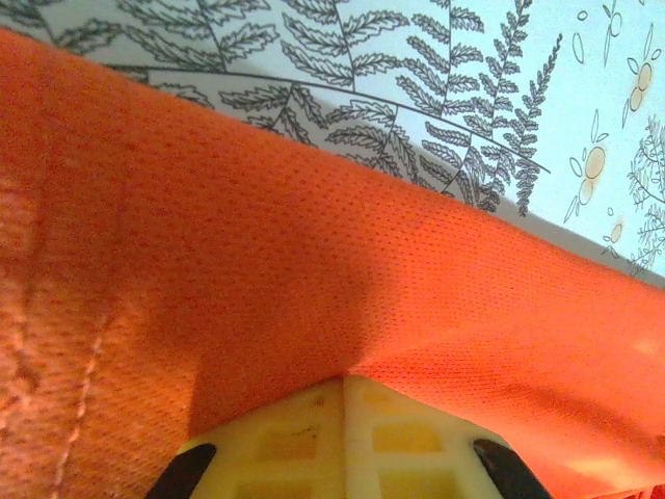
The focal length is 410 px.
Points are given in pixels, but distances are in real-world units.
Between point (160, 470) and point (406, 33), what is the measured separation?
9.5 centimetres

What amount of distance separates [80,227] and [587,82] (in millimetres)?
138

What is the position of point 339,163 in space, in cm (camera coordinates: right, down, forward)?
(0.1, -1.6, 7.4)

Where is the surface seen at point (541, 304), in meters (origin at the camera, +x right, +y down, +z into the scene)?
(0.065, 0.017, 0.127)

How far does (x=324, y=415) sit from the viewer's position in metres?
0.073

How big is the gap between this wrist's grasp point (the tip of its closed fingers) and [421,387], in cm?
2.4

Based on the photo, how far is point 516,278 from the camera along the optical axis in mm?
113

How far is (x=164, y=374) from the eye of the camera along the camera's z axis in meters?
0.067

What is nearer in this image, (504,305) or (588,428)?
(504,305)

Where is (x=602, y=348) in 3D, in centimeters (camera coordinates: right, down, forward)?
(11.3, 4.2, 17.0)

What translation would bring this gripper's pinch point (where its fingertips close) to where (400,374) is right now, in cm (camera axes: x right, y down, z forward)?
(1.4, -0.3, 0.8)

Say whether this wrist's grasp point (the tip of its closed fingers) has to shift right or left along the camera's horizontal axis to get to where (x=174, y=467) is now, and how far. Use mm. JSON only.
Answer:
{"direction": "left", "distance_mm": 26}

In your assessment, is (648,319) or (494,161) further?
(648,319)

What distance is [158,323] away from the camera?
6.3 centimetres

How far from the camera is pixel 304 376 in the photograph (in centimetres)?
8.4

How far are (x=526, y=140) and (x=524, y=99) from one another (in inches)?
0.45

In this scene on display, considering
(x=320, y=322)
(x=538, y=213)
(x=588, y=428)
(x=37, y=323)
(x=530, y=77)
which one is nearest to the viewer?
(x=37, y=323)

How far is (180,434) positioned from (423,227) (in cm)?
6.2

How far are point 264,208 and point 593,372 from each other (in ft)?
0.569

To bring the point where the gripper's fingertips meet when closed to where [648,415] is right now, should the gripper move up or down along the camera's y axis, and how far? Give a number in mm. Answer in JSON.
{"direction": "down", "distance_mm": 55}

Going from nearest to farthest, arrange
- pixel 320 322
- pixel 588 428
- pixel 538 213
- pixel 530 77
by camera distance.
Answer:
pixel 320 322 → pixel 530 77 → pixel 538 213 → pixel 588 428

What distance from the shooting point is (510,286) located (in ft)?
0.369

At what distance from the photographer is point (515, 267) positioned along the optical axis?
0.365ft

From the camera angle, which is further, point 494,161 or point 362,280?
point 494,161

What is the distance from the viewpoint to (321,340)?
83 mm

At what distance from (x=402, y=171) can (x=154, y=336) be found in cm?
5.9

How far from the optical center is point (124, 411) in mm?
64
